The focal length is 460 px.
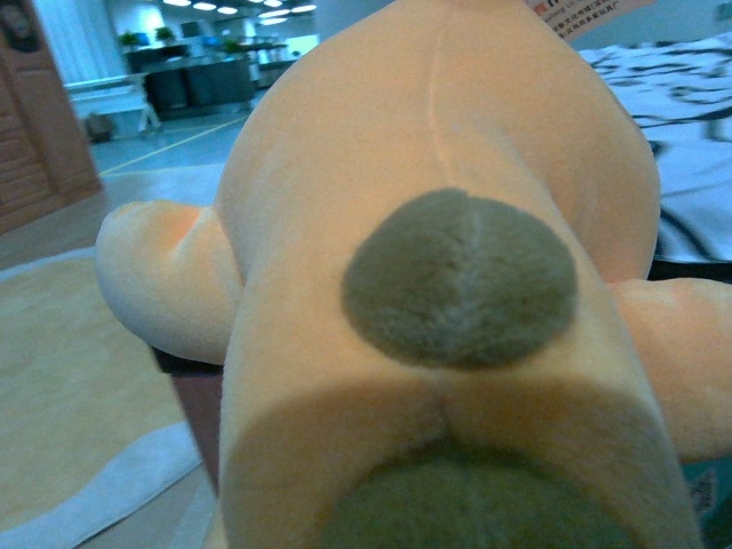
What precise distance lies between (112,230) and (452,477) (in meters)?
0.101

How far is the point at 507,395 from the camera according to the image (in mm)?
79

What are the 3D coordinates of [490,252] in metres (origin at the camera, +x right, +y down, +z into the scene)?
(0.022, -0.005, 0.082)

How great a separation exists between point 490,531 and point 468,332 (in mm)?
32

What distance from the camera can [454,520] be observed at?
0.074 m

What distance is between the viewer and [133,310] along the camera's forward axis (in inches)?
4.41

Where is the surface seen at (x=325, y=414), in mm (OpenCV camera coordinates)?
(-7, 24, 80)

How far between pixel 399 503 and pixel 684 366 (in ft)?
0.210

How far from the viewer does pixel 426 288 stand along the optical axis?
81 millimetres

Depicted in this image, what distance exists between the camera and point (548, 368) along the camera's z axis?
0.262 ft

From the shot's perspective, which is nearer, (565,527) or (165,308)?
(565,527)

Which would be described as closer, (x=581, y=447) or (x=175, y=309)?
(x=581, y=447)

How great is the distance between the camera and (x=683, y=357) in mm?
92

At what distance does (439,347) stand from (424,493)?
0.082 feet

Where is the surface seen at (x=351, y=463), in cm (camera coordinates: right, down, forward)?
(-0.3, 3.2, 7.9)

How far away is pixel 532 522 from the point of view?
7.5cm

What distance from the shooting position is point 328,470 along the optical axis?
0.078 meters

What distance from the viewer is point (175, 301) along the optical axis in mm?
109

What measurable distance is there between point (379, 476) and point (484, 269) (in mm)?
40

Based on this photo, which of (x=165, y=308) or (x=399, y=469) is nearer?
(x=399, y=469)
